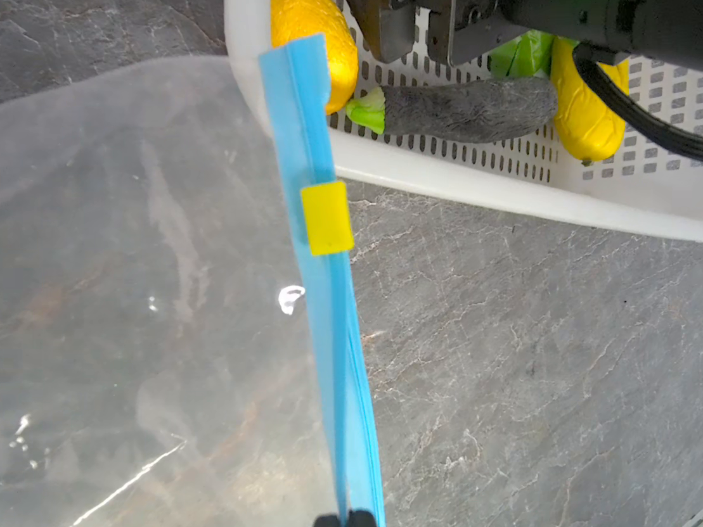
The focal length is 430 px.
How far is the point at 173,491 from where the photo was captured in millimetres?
213

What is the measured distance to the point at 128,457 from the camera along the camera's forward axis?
202 mm

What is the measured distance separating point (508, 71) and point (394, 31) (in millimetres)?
164

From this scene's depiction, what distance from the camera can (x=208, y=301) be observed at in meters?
0.224

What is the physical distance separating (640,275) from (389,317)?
316 millimetres

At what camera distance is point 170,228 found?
0.703 feet

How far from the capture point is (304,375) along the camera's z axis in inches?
9.95

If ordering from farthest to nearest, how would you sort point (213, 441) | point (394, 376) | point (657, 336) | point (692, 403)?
point (692, 403) > point (657, 336) > point (394, 376) > point (213, 441)

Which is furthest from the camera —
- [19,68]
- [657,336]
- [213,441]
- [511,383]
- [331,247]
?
[657,336]

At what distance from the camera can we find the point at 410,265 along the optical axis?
0.295m

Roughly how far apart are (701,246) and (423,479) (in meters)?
0.450

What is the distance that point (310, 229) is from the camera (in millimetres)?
79

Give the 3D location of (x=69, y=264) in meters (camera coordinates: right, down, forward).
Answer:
(-0.130, 0.001, 0.191)

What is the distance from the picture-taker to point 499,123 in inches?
11.31

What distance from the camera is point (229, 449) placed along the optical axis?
8.99 inches

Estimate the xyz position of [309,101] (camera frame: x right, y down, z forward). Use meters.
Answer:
(-0.009, -0.030, 0.087)

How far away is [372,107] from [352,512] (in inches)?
7.57

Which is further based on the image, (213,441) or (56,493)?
(213,441)

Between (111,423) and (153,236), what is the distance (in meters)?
0.088

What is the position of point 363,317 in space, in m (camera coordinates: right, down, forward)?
(0.007, 0.033, 0.274)

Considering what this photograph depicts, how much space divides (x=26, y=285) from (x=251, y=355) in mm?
110

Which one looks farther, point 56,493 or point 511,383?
point 511,383

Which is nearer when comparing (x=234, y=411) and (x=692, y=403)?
(x=234, y=411)
